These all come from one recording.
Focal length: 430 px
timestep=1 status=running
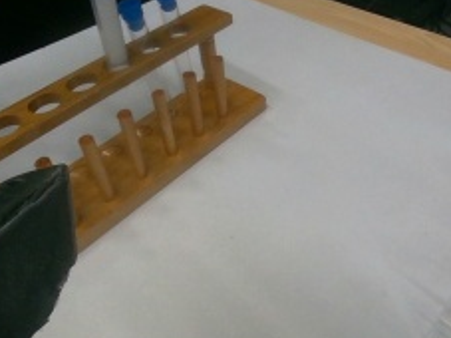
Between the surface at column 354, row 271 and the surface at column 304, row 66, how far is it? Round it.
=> 24 centimeters.
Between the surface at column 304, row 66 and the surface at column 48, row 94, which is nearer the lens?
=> The surface at column 48, row 94.
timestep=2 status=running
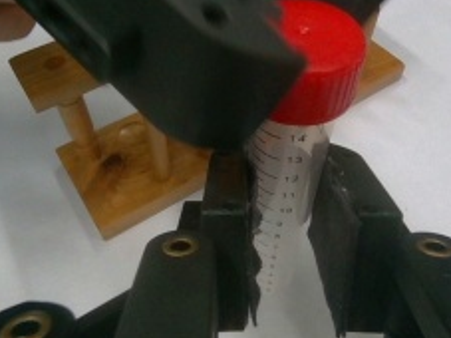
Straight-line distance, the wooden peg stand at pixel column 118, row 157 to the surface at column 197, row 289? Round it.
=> 21 centimeters.
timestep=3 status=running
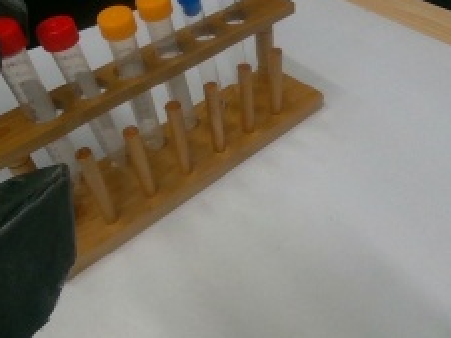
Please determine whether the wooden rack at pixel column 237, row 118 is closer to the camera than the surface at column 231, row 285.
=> No.
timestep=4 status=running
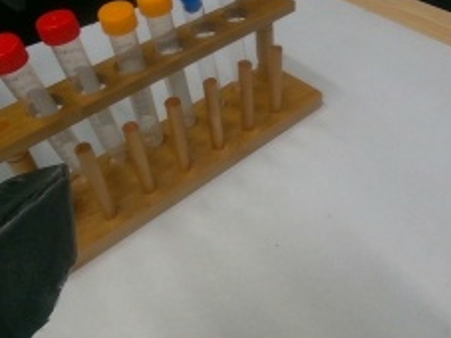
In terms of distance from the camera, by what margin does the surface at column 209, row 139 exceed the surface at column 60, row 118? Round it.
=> 8 centimeters.
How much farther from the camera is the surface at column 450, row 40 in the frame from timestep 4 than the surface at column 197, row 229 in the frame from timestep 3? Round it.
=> 16 centimeters.
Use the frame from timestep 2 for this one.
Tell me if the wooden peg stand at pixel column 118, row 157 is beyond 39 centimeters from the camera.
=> No.
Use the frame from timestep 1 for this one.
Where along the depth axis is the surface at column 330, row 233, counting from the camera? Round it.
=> 29 centimeters.
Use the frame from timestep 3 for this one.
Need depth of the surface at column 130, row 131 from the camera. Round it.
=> 26 centimeters.
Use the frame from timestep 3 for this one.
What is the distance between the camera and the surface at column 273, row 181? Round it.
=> 31 centimeters.
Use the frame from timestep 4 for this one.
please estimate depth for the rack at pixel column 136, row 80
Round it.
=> 27 centimeters.
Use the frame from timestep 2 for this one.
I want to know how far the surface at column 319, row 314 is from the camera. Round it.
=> 22 centimeters.
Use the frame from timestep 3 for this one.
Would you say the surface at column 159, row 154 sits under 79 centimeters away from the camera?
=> Yes.
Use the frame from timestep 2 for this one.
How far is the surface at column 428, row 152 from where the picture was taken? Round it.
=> 28 centimeters.
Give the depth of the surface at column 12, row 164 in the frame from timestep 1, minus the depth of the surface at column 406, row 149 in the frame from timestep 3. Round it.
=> 6 centimeters.
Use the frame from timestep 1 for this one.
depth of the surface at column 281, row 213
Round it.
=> 31 centimeters.
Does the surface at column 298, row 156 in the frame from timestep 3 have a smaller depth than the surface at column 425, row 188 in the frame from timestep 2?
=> No.
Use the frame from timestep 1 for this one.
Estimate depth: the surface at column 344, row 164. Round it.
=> 34 centimeters.
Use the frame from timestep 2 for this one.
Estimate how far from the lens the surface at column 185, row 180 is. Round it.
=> 25 centimeters.
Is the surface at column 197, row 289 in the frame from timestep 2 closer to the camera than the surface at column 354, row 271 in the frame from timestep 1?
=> Yes.
